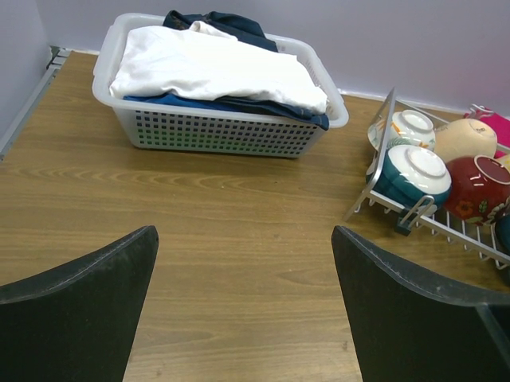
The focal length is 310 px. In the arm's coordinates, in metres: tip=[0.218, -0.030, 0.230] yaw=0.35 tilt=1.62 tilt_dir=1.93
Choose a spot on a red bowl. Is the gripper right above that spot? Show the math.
Red bowl: at (479, 199)
Where the gripper would land: (202, 358)
Gap right in the image ≈ 0.358 m
Gap up in the image ≈ 0.204 m
Image right, in the arm's axes = (cos(yaw), sin(yaw)) = (cos(0.35), sin(0.35)) = (0.939, 0.343)
Image up, in the arm's axes = (-sin(yaw), cos(yaw)) = (-0.343, 0.939)
Move = gap right × image right + gap up × image up = 0.358 × (0.939, 0.343) + 0.204 × (-0.343, 0.939) = (0.266, 0.314) m
New position = tip + move = (0.218, -0.030) + (0.266, 0.314) = (0.484, 0.284) m
Length of the move = √(0.266² + 0.314²) = 0.412 m
Lined up (within 0.02 m)? 0.412 ≥ 0.02, so no
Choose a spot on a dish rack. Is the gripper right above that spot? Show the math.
Dish rack: at (475, 242)
Where the gripper would land: (202, 358)
Gap right in the image ≈ 0.328 m
Gap up in the image ≈ 0.137 m
Image right, in the arm's axes = (cos(yaw), sin(yaw)) = (cos(0.35), sin(0.35)) = (0.939, 0.343)
Image up, in the arm's axes = (-sin(yaw), cos(yaw)) = (-0.343, 0.939)
Move = gap right × image right + gap up × image up = 0.328 × (0.939, 0.343) + 0.137 × (-0.343, 0.939) = (0.261, 0.241) m
New position = tip + move = (0.218, -0.030) + (0.261, 0.241) = (0.479, 0.211) m
Length of the move = √(0.261² + 0.241²) = 0.355 m
Lined up (within 0.02 m)? 0.355 ≥ 0.02, so no
